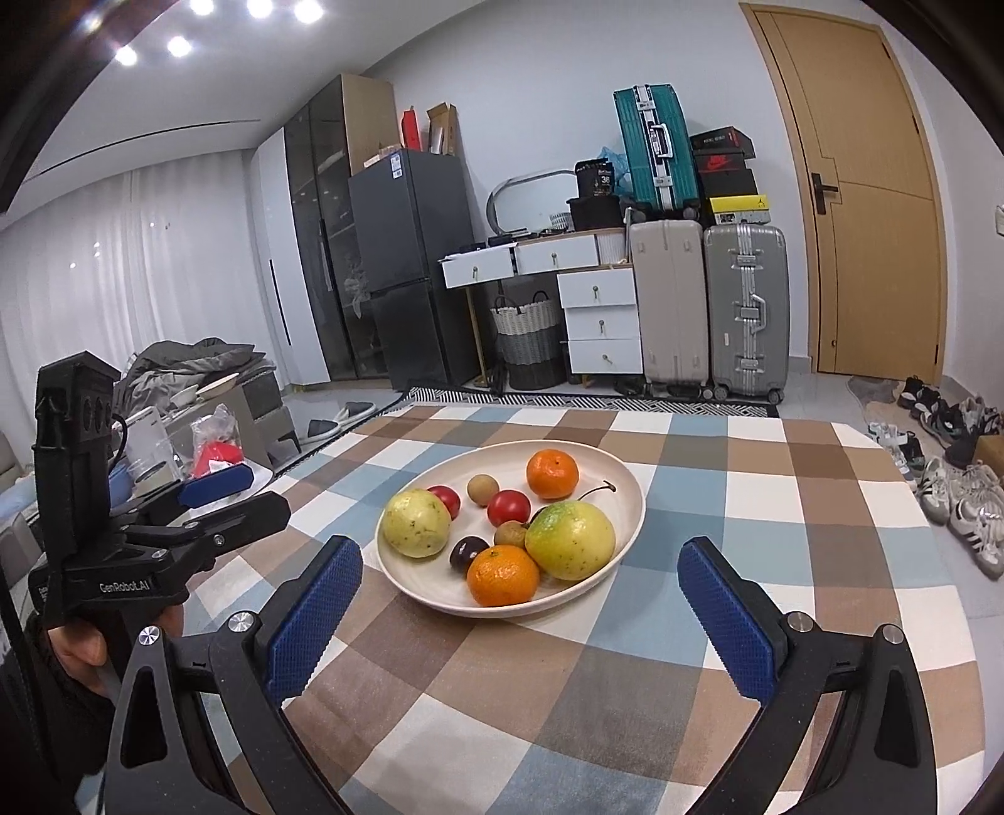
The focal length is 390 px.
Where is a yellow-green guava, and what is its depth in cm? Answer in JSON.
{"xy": [416, 522], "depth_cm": 28.6}
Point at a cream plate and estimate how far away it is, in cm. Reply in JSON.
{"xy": [631, 496], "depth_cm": 31.6}
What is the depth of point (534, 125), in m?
1.883
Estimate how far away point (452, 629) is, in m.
0.244
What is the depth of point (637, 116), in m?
1.405
